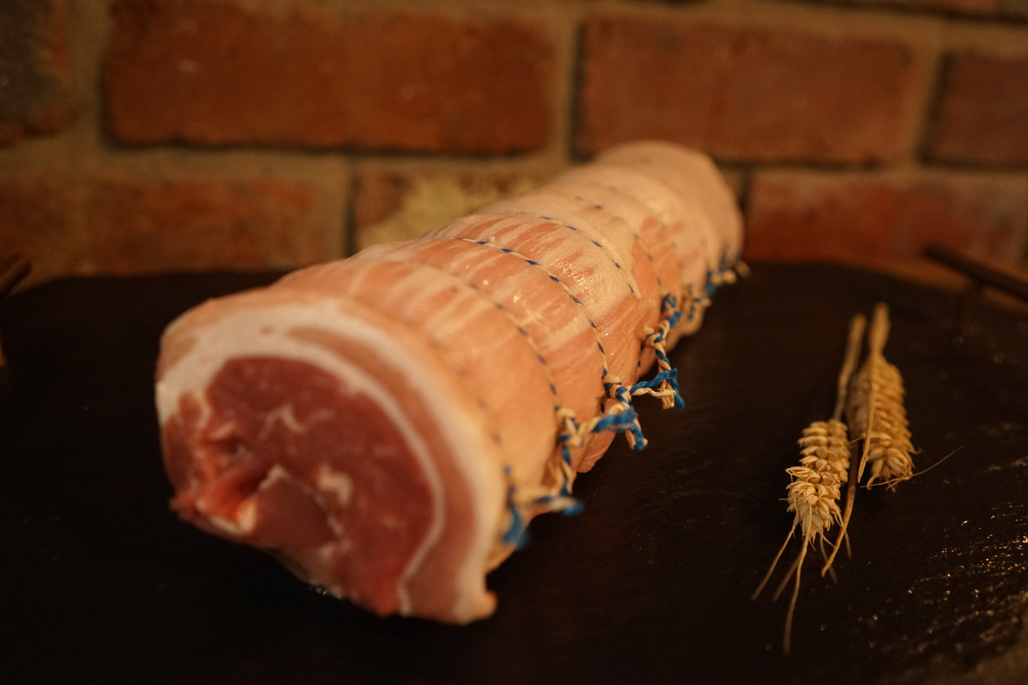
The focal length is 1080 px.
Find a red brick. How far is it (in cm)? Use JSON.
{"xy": [746, 92], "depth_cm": 71.7}
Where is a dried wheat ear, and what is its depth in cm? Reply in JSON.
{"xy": [818, 479], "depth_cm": 38.5}
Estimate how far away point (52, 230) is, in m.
0.61
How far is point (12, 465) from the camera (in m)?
0.39
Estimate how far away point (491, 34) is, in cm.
64.6
